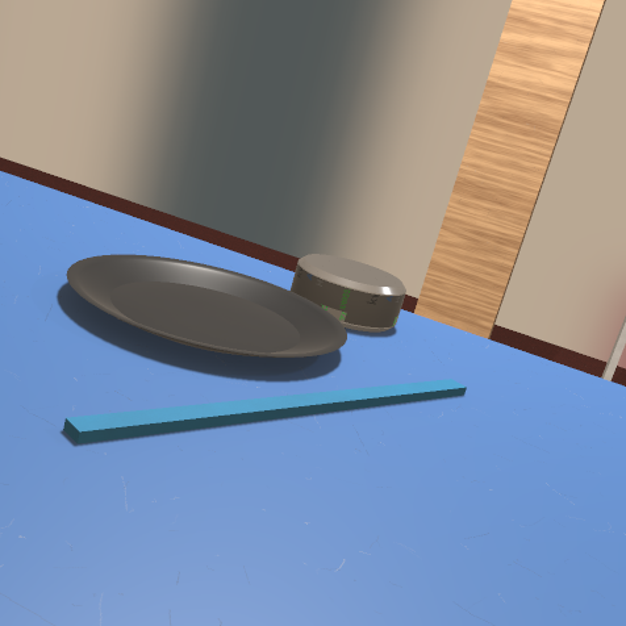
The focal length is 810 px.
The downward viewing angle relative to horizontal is 15°.
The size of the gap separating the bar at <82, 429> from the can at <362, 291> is 9 cm.
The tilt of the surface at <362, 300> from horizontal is 90°.
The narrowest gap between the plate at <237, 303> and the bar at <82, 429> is 3 cm.
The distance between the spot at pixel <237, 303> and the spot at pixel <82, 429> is 25 cm.
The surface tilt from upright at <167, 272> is 68°.
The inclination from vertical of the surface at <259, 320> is 90°.
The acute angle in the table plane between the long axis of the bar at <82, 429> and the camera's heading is 42°.
